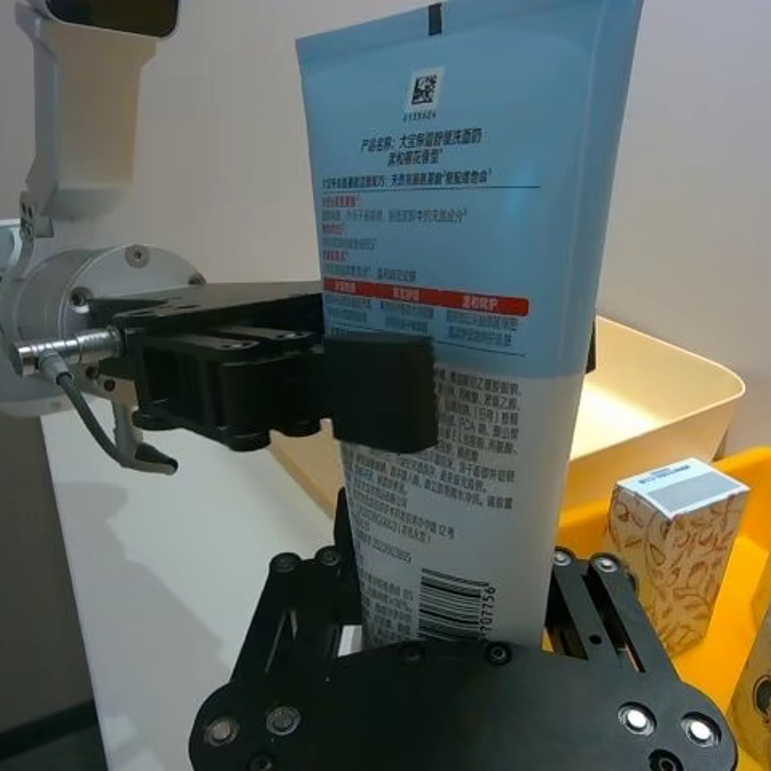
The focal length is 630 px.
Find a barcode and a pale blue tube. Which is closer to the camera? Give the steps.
Barcode: pixel (455, 606), depth ≈ 12.6 cm
Pale blue tube: pixel (466, 116), depth ≈ 9.8 cm
Depths: 9.8 < 12.6
Closer: pale blue tube
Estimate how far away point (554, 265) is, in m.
0.100
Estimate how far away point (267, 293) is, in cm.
16.2
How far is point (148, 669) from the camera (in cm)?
31.0
